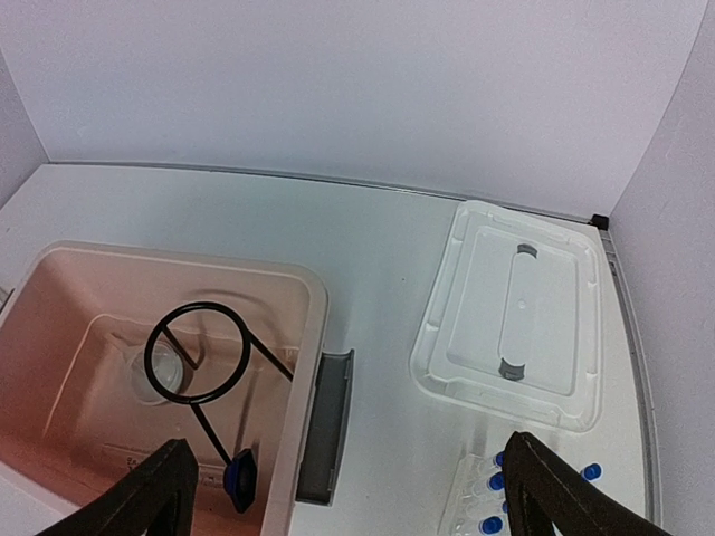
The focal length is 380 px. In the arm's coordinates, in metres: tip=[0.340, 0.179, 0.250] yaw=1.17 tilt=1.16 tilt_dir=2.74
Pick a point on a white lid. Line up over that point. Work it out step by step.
White lid: at (515, 300)
Where the gripper would land: (349, 515)
Offset right in the image ≈ 0.203 m
Offset up in the image ≈ 0.222 m
Image right, in the arm's axes = (cos(yaw), sin(yaw)) = (cos(1.17), sin(1.17)) = (0.390, 0.921)
Image up, in the arm's axes = (-sin(yaw), cos(yaw)) = (-0.921, 0.390)
Move = offset right × image right + offset up × image up = 0.203 × (0.390, 0.921) + 0.222 × (-0.921, 0.390) = (-0.125, 0.274) m
New position = tip + move = (0.340, 0.179) + (-0.125, 0.274) = (0.215, 0.453) m
Length of the move = √((-0.125)² + 0.274²) = 0.301 m
Lined up to begin with (within 0.02 m)? 0.301 ≥ 0.02, so no
